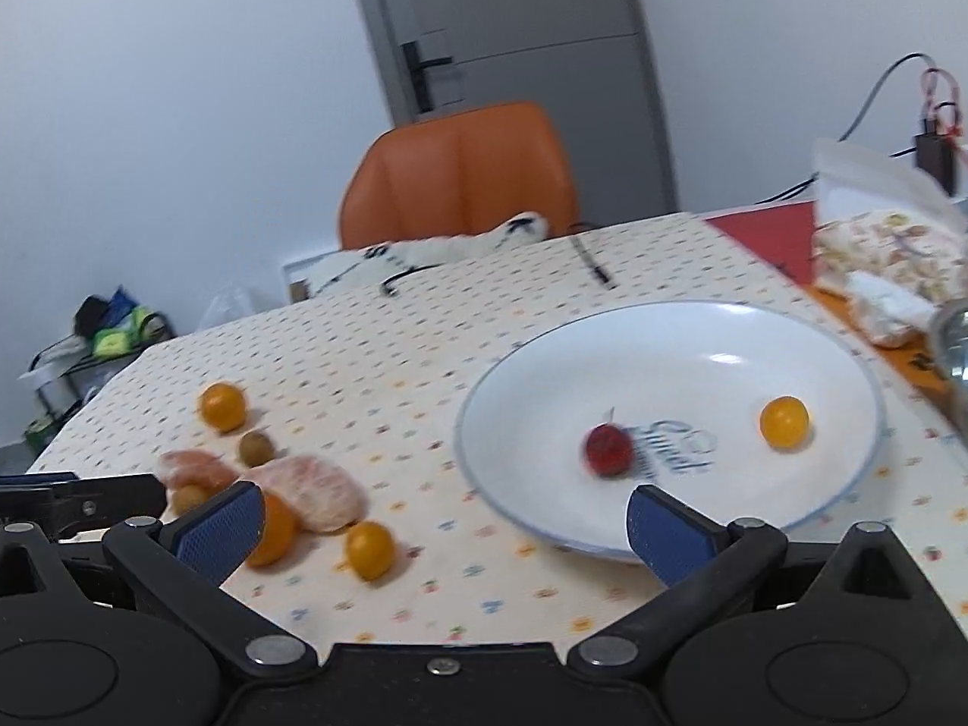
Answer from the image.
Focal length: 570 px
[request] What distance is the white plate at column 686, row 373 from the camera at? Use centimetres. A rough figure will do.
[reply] 31 cm
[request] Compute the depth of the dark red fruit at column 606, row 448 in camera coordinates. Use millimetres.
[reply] 253 mm
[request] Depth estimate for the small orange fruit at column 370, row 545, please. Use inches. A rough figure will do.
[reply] 10 in
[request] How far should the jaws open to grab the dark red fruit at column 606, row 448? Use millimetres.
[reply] 23 mm
